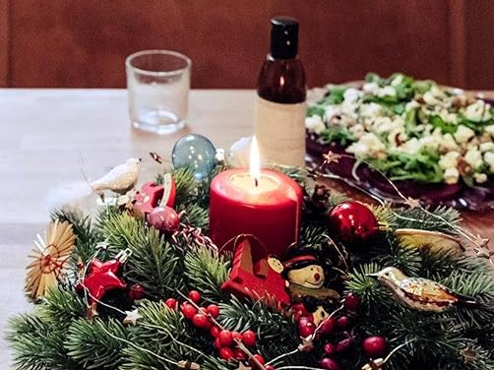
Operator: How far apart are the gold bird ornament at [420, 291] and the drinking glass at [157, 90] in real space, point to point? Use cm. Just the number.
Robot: 69
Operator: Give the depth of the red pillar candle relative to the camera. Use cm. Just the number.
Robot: 133
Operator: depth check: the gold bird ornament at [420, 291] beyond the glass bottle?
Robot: No
